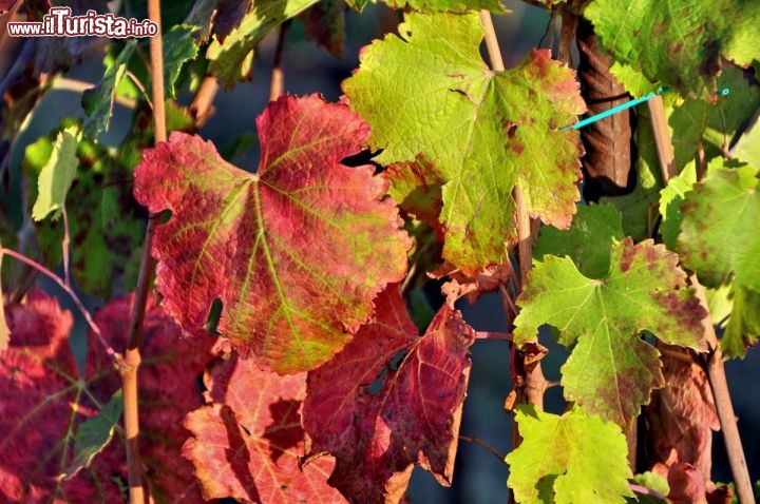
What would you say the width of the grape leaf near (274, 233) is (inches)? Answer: 4.6
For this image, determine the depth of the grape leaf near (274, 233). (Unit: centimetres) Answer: 62.4
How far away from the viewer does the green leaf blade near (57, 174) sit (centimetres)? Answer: 71.6
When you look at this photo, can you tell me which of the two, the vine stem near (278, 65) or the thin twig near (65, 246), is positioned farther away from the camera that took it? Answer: vine stem
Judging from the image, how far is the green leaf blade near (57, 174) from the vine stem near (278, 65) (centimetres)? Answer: 19.2
